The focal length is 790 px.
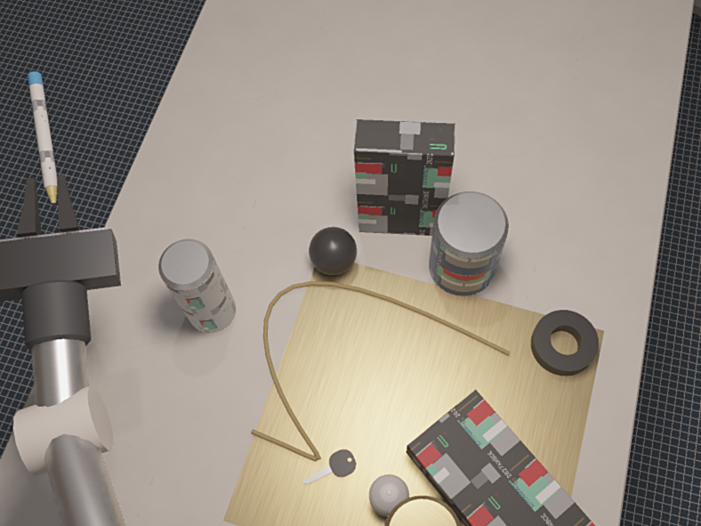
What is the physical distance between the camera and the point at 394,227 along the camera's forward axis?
89.0cm

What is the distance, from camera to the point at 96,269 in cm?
67.1

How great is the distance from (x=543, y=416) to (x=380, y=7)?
1.848 ft

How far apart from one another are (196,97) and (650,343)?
3.943 feet

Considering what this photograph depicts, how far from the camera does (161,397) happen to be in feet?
2.75

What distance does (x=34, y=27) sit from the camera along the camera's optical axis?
2176 millimetres

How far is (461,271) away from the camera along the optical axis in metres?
0.81

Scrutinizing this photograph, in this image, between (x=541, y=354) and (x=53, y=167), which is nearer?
(x=53, y=167)

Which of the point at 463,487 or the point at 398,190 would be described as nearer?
the point at 463,487

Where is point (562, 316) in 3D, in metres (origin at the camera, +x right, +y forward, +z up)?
(0.224, 0.838, -0.056)

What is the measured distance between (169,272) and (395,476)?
29.2cm

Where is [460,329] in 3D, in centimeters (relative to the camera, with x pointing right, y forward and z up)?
(11.8, 85.1, -7.1)

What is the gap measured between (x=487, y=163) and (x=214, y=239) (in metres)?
0.33

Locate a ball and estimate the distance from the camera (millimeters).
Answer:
(333, 250), 844 millimeters

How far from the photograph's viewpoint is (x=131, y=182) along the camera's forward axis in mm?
947

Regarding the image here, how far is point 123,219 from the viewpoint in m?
0.93

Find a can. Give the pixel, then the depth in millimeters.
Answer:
(467, 242), 777 millimeters

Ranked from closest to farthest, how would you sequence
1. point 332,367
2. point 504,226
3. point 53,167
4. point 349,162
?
1. point 53,167
2. point 504,226
3. point 332,367
4. point 349,162

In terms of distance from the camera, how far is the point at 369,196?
2.715ft
